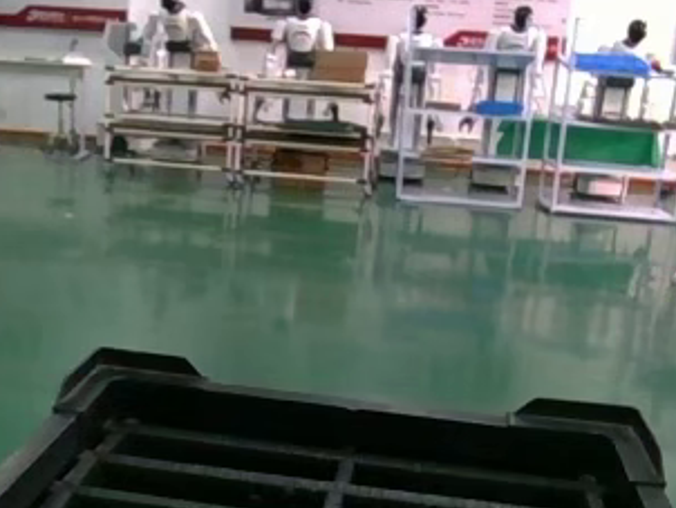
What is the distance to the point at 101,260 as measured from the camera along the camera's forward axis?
3994 millimetres

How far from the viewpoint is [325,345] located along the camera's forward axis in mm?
3196

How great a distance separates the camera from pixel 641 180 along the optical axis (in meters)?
6.02

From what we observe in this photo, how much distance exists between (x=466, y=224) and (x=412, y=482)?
4881 millimetres

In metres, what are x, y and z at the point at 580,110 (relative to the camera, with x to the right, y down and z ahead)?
(1.525, -0.900, 5.769)

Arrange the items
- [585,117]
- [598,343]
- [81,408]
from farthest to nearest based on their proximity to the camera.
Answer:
1. [585,117]
2. [598,343]
3. [81,408]

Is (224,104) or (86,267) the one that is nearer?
(86,267)

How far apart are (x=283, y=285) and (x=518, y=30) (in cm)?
311.5

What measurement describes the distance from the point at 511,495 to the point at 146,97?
19.403 ft

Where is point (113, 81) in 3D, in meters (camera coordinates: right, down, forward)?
(-1.544, -1.176, 5.968)

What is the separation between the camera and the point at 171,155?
6196 millimetres

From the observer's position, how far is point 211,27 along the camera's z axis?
21.074 ft

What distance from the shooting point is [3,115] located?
655.5cm

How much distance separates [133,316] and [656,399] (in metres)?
1.90

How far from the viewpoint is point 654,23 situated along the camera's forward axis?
616.4cm

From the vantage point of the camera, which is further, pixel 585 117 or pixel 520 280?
pixel 585 117

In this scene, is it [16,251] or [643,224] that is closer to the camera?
[16,251]

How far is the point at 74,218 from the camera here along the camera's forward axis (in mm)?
4761

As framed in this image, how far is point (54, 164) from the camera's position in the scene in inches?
245.53

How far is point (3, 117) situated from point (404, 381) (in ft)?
15.75

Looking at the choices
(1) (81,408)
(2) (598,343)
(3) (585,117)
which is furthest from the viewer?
(3) (585,117)

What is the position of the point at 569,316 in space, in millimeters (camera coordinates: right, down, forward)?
(973, 271, 3805)

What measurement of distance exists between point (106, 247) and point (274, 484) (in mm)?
3945
